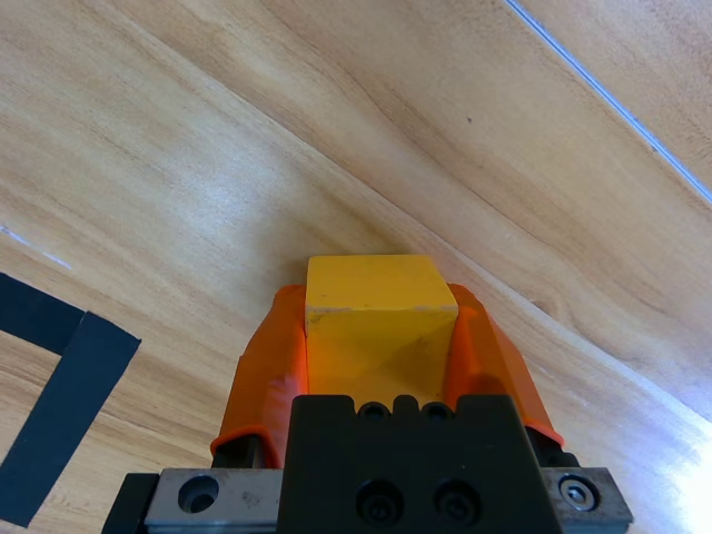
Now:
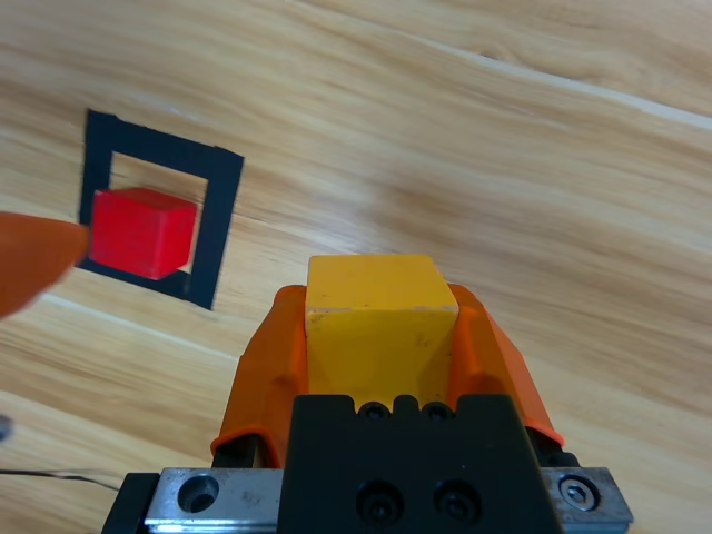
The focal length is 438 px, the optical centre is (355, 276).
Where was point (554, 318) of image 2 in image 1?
out of view
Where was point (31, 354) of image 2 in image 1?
out of view
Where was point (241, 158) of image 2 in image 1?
[135, 340]
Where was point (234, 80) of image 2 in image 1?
[151, 224]
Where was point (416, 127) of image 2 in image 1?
hidden
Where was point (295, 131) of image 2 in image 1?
[240, 327]
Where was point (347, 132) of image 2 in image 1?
hidden
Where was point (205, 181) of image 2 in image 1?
[56, 358]
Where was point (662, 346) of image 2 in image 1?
out of view
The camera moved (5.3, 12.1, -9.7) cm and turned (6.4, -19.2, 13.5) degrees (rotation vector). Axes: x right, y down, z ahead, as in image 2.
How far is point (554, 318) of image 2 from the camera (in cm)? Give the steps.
Match in image 1: out of view, so can't triangulate
Depth by eye ≈ 26.0 cm
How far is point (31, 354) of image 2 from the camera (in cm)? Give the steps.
Match in image 1: out of view, so can't triangulate
Depth by eye ≈ 31.6 cm
